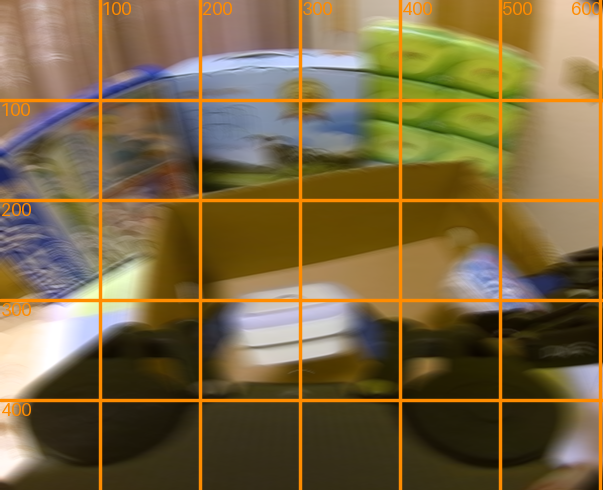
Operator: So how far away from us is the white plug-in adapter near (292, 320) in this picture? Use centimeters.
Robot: ~11.8 centimetres.
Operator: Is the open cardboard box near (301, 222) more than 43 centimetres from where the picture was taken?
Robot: No.
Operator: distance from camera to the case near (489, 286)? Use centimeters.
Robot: ~15.9 centimetres.
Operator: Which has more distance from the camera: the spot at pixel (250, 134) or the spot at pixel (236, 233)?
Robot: The spot at pixel (250, 134).
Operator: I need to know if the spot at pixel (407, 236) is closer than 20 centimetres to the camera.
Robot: No.
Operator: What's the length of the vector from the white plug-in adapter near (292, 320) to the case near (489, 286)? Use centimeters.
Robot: ~14.2 centimetres.
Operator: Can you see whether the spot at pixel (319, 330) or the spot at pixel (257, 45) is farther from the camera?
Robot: The spot at pixel (257, 45).
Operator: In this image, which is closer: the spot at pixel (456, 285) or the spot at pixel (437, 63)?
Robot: The spot at pixel (456, 285).
